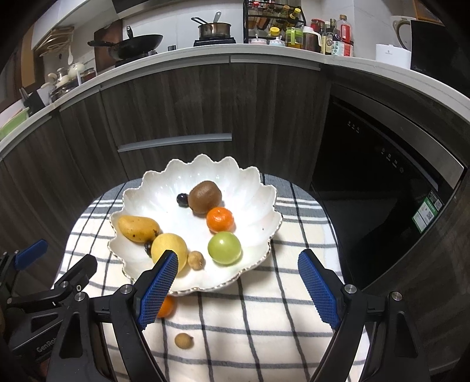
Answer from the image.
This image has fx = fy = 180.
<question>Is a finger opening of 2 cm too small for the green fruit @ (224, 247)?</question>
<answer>yes</answer>
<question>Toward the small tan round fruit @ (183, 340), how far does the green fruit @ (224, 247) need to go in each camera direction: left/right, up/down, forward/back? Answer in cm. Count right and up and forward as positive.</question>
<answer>(-5.0, -11.3, -7.0)</answer>
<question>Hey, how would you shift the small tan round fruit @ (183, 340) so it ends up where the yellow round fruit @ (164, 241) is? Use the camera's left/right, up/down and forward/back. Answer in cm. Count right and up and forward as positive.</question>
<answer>(-3.6, +11.9, +6.4)</answer>
